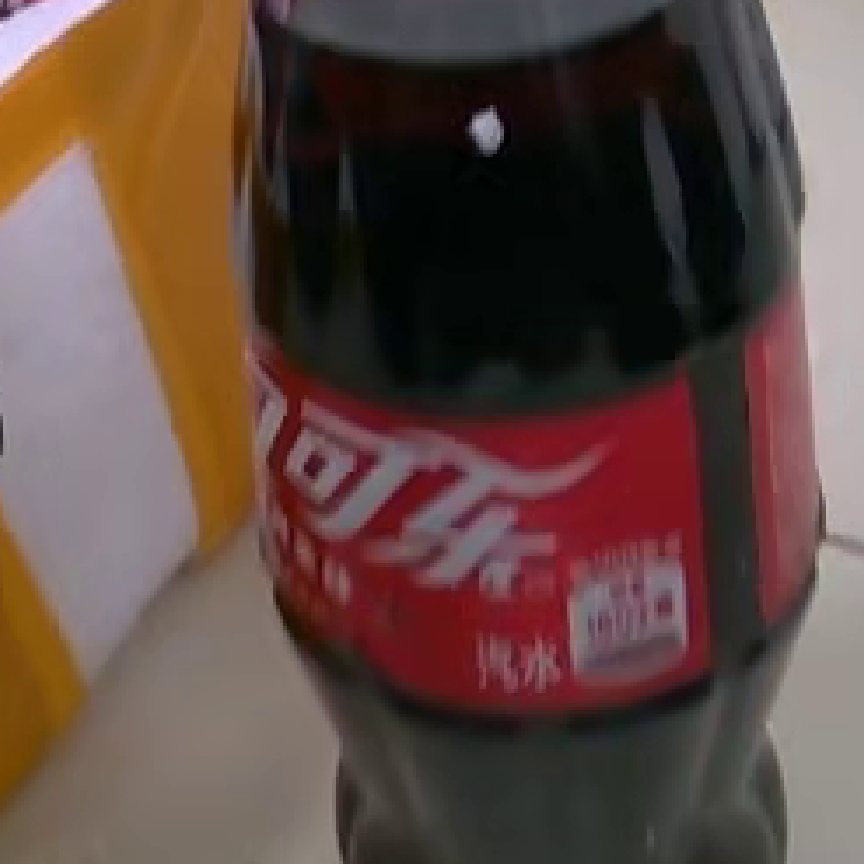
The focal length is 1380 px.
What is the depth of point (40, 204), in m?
0.17
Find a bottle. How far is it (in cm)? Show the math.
Location: (508, 400)
Endpoints: (250, 282), (798, 253)
Size in pixels = √((798 - 250)² + (282 - 253)²) = 549 px
Actual size ≈ 4.4 cm
Depth = focal length × actual size / size in pixels = 1380 × 4.4 / 549 = 11.1 cm
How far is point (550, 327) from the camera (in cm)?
10.1
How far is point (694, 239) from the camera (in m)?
0.10
